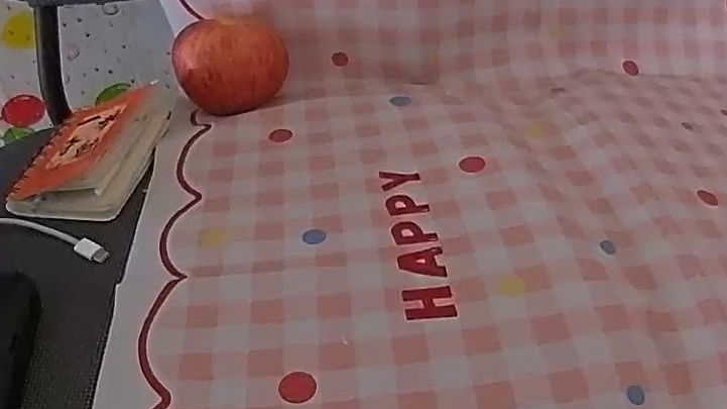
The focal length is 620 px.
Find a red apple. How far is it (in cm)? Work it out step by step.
Pixel: (229, 65)
Endpoints: (172, 66), (287, 66)
Size in pixels = 287 − 172 = 115 px
True size ≈ 7.9 cm
Distance from the camera = focal length × true size ÷ size in pixels = 620 × 7.9 ÷ 115 = 42.6 cm
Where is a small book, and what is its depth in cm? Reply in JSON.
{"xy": [94, 161], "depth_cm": 34.4}
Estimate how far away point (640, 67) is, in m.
0.44
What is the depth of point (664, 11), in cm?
41.4
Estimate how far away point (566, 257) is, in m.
0.27
